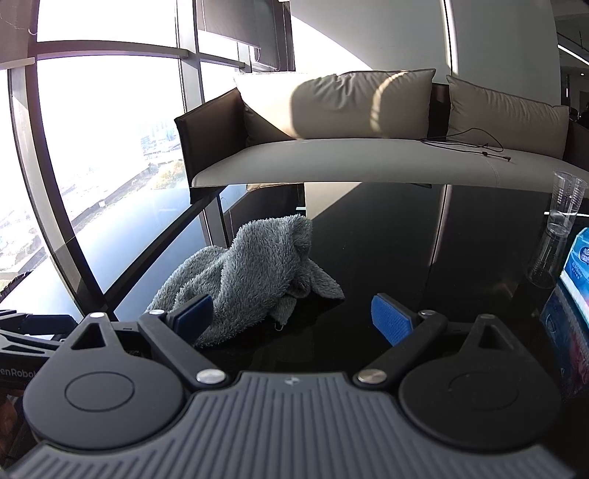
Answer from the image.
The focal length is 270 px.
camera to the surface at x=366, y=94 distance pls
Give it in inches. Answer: 43.2 in
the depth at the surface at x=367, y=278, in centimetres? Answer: 26.4 cm
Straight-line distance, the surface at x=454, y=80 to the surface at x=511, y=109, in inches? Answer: 14.3 in
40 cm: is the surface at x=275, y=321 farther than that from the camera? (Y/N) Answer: N
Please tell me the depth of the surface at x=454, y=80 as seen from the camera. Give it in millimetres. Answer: 1058 mm
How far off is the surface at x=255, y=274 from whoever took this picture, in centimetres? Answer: 21.9 cm
